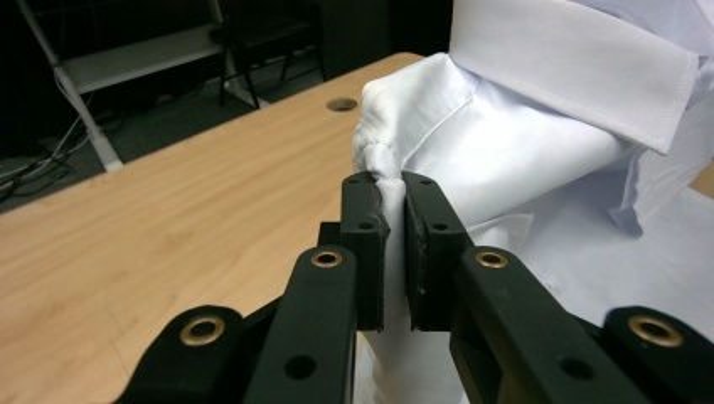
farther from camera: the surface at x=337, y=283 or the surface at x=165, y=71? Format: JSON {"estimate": "surface at x=165, y=71"}
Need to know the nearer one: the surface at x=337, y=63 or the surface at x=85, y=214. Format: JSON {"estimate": "surface at x=85, y=214"}
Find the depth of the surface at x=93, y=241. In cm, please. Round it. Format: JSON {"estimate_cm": 37}
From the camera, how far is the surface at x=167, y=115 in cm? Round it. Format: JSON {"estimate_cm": 202}
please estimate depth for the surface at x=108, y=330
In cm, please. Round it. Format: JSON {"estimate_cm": 29}
